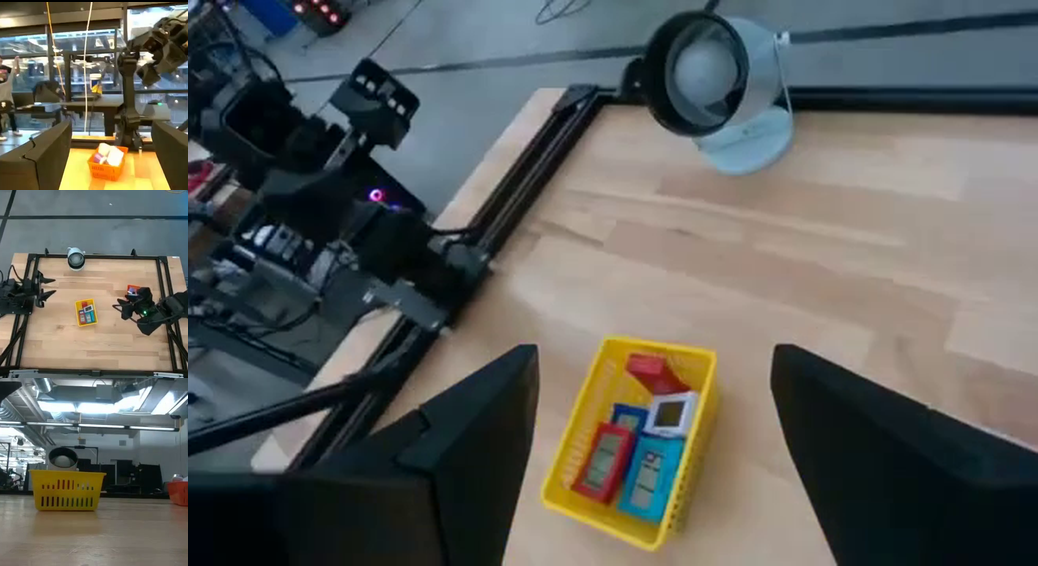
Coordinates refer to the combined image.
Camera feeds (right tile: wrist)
Prompt: how far till the fingertips are even with the red block located at (657, 375)
Response: 27.5 cm.

Prompt: Measure how far the red block located at (657, 375) sits above or below the gripper's centerline in the wrist view.
Response: 16.7 cm down.

